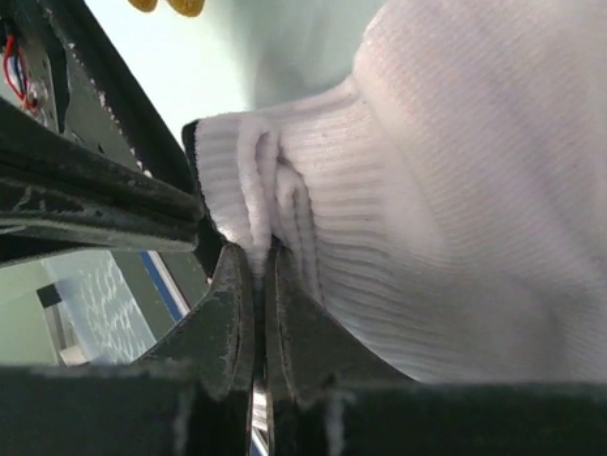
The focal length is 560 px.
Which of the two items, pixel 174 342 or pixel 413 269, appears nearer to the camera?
pixel 174 342

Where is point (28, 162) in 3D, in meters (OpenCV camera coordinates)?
(-0.053, -0.012, 0.104)

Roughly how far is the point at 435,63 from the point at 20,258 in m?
0.108

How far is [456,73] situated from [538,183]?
0.020 metres

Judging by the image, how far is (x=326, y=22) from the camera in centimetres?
11.9

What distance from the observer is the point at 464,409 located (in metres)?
0.034

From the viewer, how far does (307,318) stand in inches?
3.82

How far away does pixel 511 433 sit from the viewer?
3.3 cm

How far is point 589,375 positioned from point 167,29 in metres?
0.159

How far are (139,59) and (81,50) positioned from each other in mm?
90

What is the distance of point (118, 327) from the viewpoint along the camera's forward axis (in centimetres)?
42.7

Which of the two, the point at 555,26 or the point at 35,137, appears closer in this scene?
the point at 555,26

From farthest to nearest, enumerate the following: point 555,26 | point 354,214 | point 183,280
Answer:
1. point 183,280
2. point 354,214
3. point 555,26

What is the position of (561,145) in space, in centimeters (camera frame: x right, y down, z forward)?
(3.6, -1.2, 8.0)

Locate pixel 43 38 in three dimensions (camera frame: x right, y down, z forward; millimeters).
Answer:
(-149, -108, 306)

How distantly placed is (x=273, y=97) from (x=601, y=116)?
0.290 ft

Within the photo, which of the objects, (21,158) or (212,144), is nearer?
(21,158)

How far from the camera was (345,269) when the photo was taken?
0.409 ft

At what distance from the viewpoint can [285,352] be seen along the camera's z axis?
0.082 m

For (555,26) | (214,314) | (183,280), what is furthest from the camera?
(183,280)

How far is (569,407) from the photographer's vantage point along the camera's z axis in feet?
0.112

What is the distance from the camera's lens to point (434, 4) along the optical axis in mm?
81

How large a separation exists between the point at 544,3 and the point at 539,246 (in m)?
0.035
